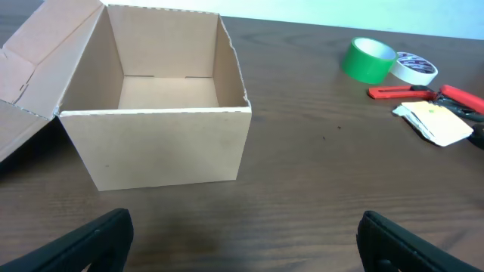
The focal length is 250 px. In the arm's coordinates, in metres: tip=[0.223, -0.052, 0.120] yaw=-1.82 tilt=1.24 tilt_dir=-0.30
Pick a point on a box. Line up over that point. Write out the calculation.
Box: at (163, 147)
Where the gripper would land: below the picture
Offset right in the picture ≈ -0.056 m
Offset up in the picture ≈ 0.092 m
Picture right, in the arm's axes = (cos(yaw), sin(yaw)) = (cos(-1.82), sin(-1.82)) = (-0.247, -0.969)
Picture up, in the arm's axes = (-sin(yaw), cos(yaw)) = (0.969, -0.247)
Move = offset right × picture right + offset up × picture up = -0.056 × (-0.247, -0.969) + 0.092 × (0.969, -0.247) = (0.103, 0.032) m
New position = tip + move = (0.223, -0.052) + (0.103, 0.032) = (0.326, -0.020) m
Length of the move = √(0.103² + 0.032²) = 0.108 m
Already lined up (within 0.02 m)? 0.108 ≥ 0.02, so no
